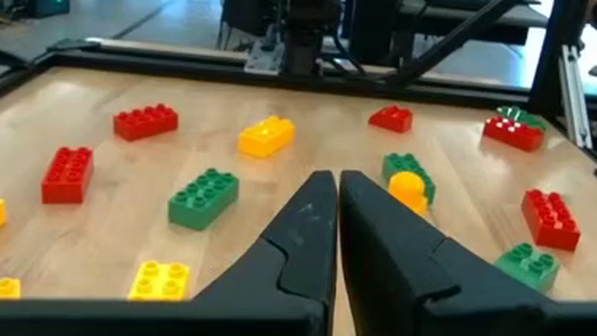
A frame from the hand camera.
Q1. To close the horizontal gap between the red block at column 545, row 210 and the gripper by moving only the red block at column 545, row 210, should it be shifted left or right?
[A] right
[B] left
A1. B

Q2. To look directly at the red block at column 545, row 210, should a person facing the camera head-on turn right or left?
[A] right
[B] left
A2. B

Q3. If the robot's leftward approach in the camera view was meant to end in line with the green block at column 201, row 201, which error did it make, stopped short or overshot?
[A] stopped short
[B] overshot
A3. A

